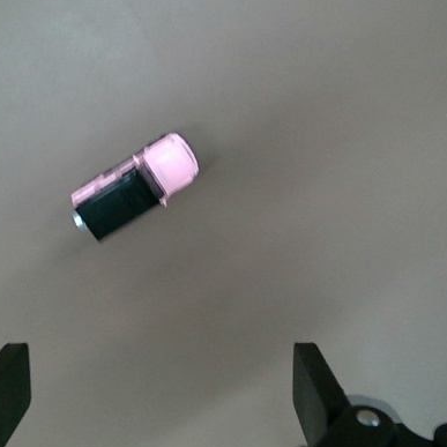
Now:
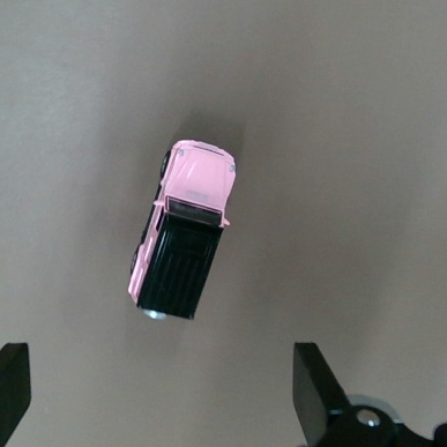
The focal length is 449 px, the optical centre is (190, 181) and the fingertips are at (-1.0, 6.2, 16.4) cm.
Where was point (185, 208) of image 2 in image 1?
[149, 175]
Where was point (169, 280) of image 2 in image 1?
[105, 208]
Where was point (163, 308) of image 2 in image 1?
[89, 222]
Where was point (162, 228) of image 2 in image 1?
[126, 173]
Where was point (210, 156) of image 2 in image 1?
[185, 157]
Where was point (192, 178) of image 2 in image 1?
[165, 161]
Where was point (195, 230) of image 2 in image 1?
[144, 191]
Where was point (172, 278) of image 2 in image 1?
[108, 209]
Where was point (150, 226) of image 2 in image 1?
[118, 167]
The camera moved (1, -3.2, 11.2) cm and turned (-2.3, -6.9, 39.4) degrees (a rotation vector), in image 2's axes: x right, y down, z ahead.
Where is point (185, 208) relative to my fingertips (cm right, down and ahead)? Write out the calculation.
In image 1: (149, 175)
Lens distortion: small
Without the rotation = (149, 175) rotated by (2.3, 6.9, -39.4) degrees = (199, 168)
Shift in y = 168 − 208 = -40 px
Pixels from centre = 168 − 181 = -13 px
Depth = (focal length × move down − pixels from centre × move ahead) ÷ shift = (449 × (-3.2) − (-13) × 11.2) ÷ (-40) = (-1436.8 − (-145.6)) ÷ (-40) = -1291.2 ÷ (-40) = 32.3 cm
Right of the camera = (x − centre x) × depth ÷ focal length = (185 − 190) × 32.3 ÷ 449 = -0.4 cm
Down from the camera = (y − centre y) × depth ÷ focal length = (208 − 181) × 32.3 ÷ 449 = 1.9 cm
From the fingertips = (right, down, depth) − fingertips = (-0.4, 1.9, 32.3) − (-1.0, 6.2, 16.4) = (0.6, -4.3, 15.9) cm
Between the fingers? no
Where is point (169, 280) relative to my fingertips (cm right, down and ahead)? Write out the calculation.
In image 1: (105, 208)
Lens distortion: small
Without the rotation = (105, 208) rotated by (2.3, 6.9, -39.4) degrees = (186, 220)
Shift in y = 220 − 280 = -60 px
Pixels from centre = 220 − 181 = 39 px
Depth = (focal length × move down − pixels from centre × move ahead) ÷ shift = (449 × (-3.2) − 39 × 11.2) ÷ (-60) = (-1436.8 − 436.8) ÷ (-60) = -1873.6 ÷ (-60) = 31.2 cm
Right of the camera = (x − centre x) × depth ÷ focal length = (169 − 190) × 31.2 ÷ 449 = -1.5 cm
Down from the camera = (y − centre y) × depth ÷ focal length = (280 − 181) × 31.2 ÷ 449 = 6.9 cm
From the fingertips = (right, down, depth) − fingertips = (-1.5, 6.9, 31.2) − (-1.0, 6.2, 16.4) = (-0.5, 0.7, 14.8) cm
Between the fingers? no
